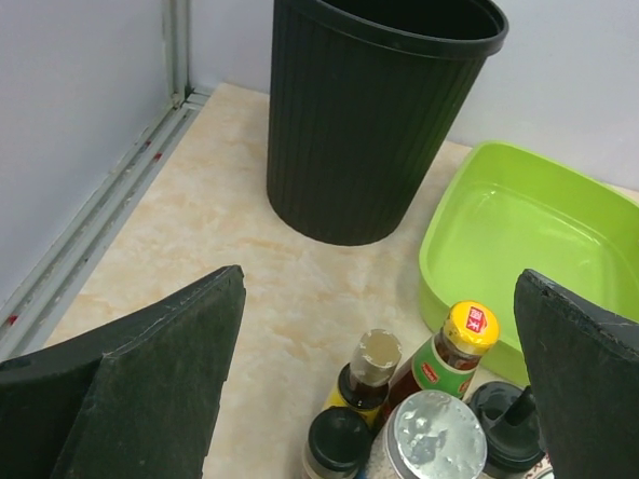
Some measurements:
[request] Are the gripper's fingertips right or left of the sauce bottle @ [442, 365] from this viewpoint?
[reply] Left.
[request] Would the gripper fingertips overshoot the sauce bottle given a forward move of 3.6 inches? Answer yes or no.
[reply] Yes.
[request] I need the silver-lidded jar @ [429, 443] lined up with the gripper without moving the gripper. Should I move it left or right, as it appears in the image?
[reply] Left.
